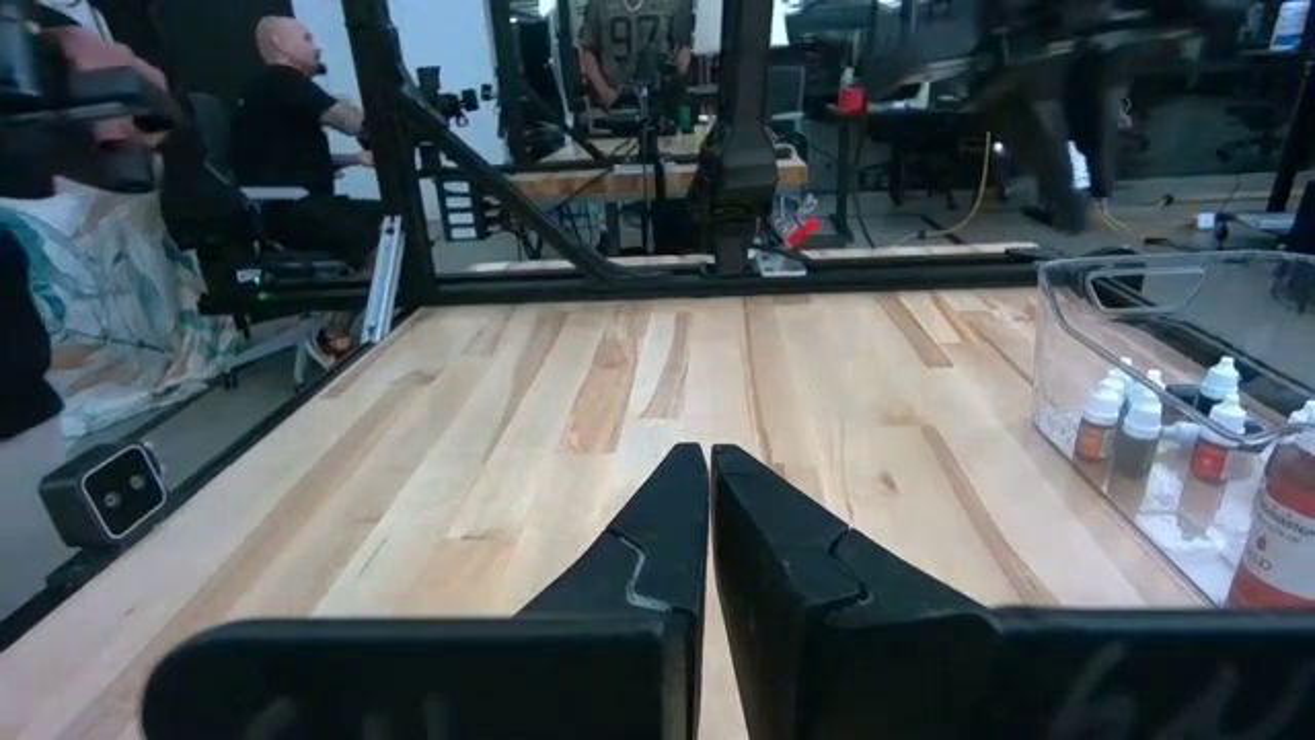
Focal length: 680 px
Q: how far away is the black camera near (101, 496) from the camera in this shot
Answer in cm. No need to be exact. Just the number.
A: 38
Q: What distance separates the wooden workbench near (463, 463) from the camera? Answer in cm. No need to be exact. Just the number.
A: 46
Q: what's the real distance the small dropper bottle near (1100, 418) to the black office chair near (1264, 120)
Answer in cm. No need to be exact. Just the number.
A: 441
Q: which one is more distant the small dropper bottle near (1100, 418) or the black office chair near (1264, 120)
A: black office chair
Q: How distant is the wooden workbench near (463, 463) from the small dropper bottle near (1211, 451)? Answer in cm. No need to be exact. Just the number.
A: 42
